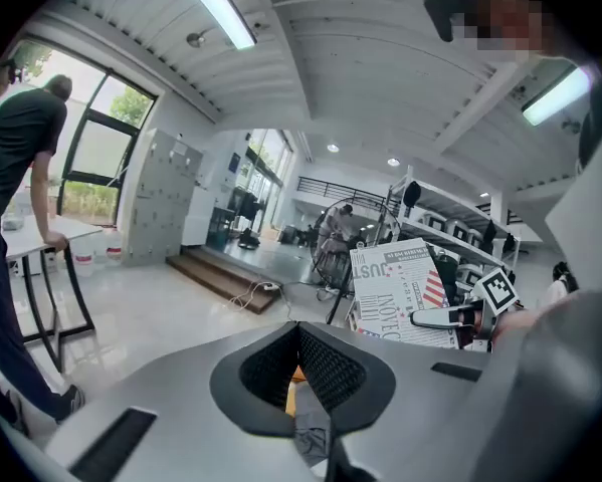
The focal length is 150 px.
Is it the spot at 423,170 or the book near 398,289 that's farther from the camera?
the spot at 423,170

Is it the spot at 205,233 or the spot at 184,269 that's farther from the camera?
the spot at 205,233

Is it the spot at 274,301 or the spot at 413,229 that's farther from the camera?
the spot at 274,301

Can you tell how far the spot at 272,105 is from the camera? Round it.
2.0 m

